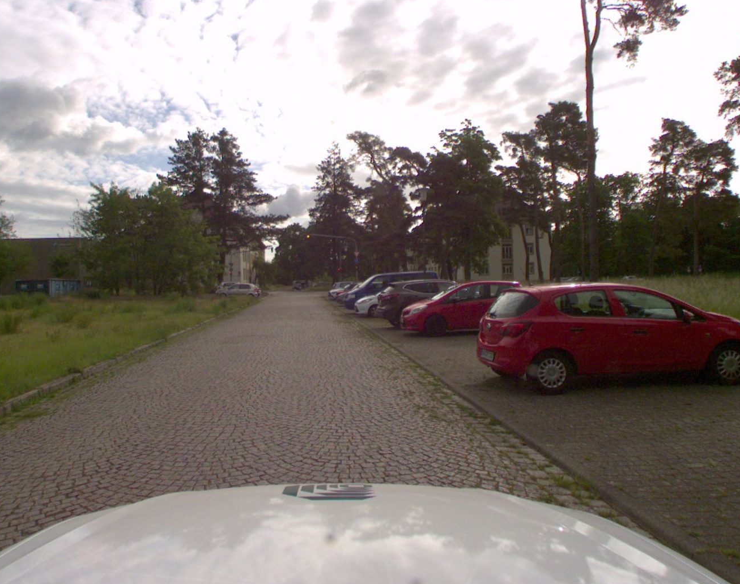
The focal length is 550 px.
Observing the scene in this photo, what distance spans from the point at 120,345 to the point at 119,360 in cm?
153

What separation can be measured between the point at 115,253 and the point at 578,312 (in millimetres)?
42089

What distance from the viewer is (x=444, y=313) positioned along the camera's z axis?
15307mm

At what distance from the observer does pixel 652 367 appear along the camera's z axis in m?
7.95

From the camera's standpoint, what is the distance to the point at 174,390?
763 centimetres

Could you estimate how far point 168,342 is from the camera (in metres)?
14.8

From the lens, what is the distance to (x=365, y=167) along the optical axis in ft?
213

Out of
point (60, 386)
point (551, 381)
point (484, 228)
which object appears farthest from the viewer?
point (484, 228)

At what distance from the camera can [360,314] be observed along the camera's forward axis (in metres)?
26.3

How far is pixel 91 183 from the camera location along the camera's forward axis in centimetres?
4577

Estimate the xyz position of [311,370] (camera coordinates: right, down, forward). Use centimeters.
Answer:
(-102, 131, 927)

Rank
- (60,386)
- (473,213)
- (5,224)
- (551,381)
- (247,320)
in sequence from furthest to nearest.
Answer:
1. (5,224)
2. (473,213)
3. (247,320)
4. (60,386)
5. (551,381)

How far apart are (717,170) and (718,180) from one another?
346 cm

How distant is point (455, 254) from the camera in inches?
2538

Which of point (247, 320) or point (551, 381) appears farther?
point (247, 320)

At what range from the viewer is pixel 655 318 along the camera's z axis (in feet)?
26.1

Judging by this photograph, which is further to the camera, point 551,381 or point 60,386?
point 60,386

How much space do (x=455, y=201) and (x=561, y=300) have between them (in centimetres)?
4304

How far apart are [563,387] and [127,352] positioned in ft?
29.8

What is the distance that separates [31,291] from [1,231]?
40037mm

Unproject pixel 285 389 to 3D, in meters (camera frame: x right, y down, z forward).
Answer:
(-1.22, 1.35, 7.69)

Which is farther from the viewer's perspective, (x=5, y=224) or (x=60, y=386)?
(x=5, y=224)

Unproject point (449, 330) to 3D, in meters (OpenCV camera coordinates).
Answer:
(2.10, 1.02, 15.45)
